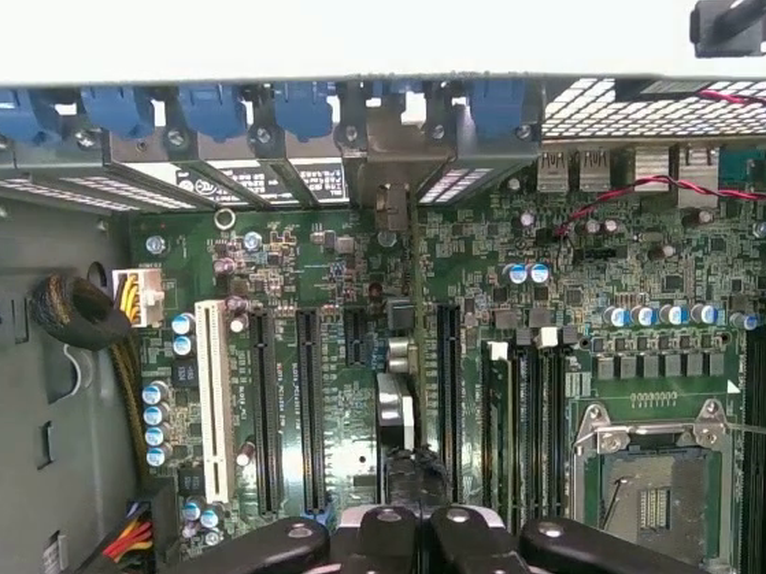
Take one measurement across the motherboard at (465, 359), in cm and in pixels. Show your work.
Real span ≈ 27.6 cm
Edge pixels: (141, 347), (750, 371)
Span in pixels = √((750 − 141)² + (371 − 347)²) = 609 px
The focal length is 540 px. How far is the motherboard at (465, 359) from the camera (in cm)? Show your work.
Distance = focal length × real span / span in pixels = 540 × 27.6 / 609 = 24.5 cm
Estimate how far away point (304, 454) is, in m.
0.240
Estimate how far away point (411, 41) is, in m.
0.085
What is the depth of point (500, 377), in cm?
23.5
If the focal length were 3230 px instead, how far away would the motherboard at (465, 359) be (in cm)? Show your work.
Distance = focal length × real span / span in pixels = 3230 × 27.6 / 609 = 146.4 cm
